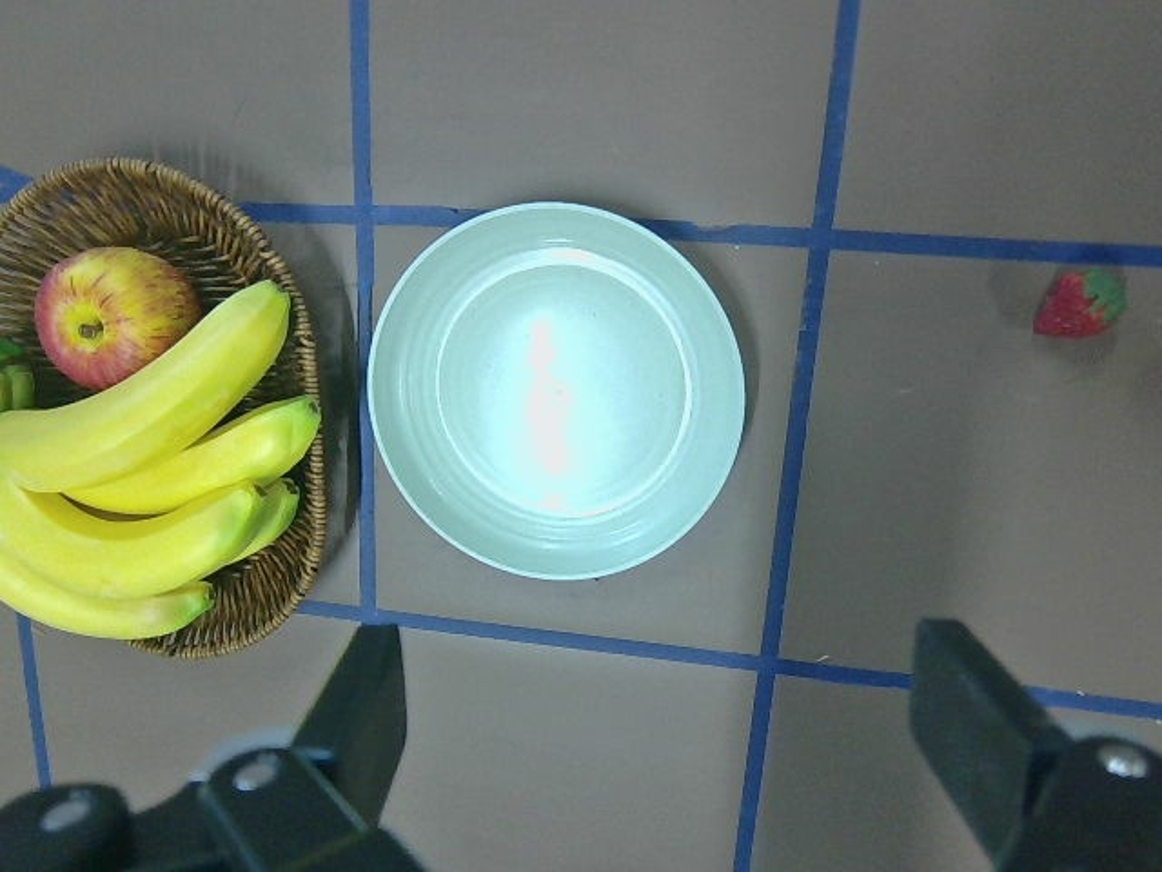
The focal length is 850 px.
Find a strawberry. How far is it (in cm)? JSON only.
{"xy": [1083, 304], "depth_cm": 38.1}
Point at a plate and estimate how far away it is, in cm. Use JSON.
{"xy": [558, 395], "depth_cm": 45.1}
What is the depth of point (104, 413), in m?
0.41
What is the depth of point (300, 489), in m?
0.46
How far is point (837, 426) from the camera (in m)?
0.44
